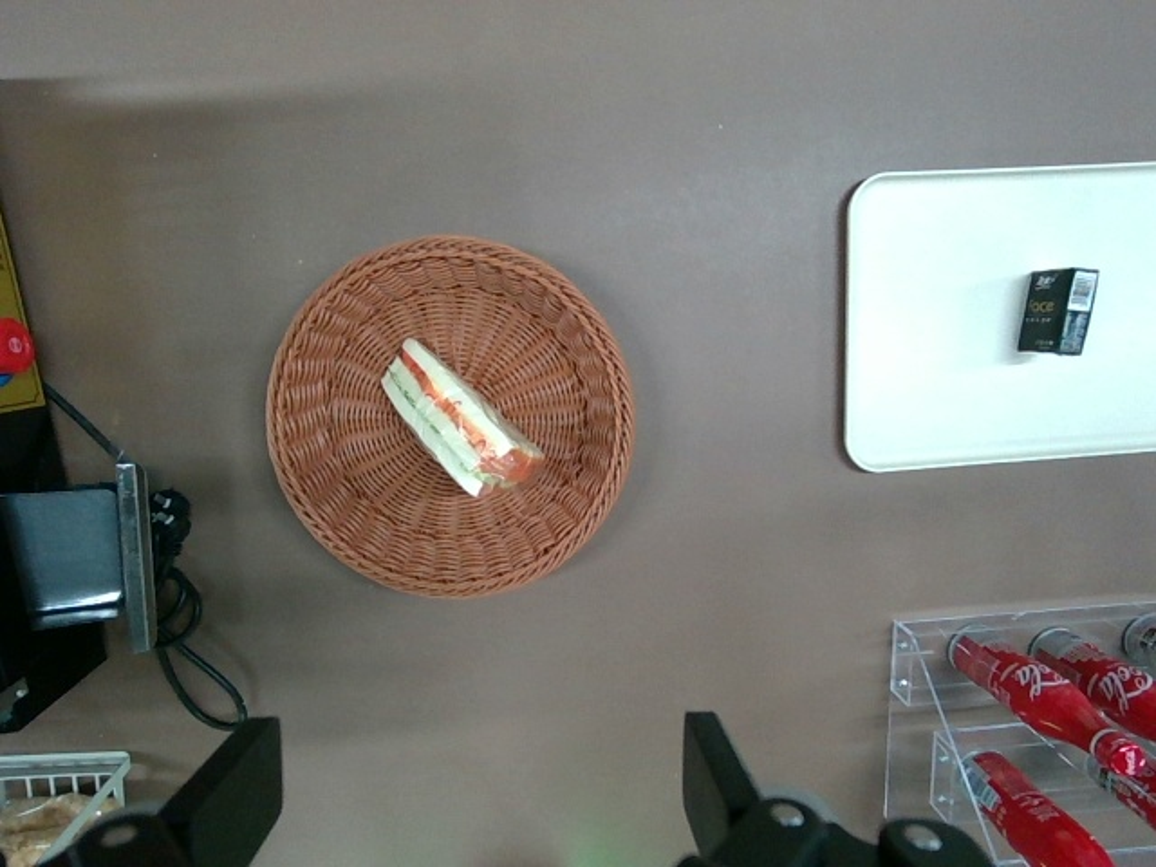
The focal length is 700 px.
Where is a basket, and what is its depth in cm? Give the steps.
Pixel: (492, 307)
Edges: (268, 417), (633, 417)
Apparent size = 633 - 268 = 365 px
True size ~ 28.9 cm
Depth = focal length * true size / apparent size = 700 * 28.9 / 365 = 55.4 cm
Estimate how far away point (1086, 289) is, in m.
0.586
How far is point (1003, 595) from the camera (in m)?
0.694
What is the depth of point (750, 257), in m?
0.612
